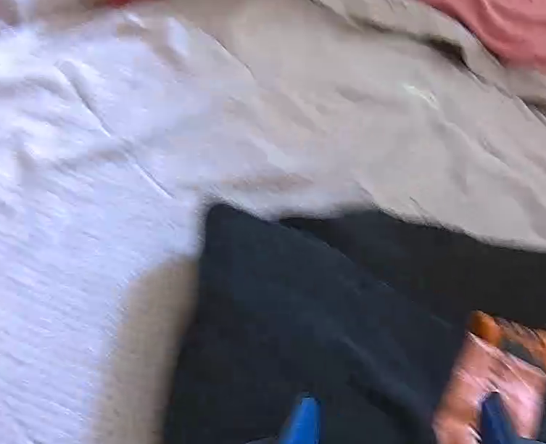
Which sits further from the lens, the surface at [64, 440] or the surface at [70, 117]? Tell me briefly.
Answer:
My answer is the surface at [70, 117].
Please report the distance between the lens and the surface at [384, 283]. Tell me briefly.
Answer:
Roughly 19.9 centimetres.
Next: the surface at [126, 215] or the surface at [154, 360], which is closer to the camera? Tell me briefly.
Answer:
The surface at [154, 360], it seems.
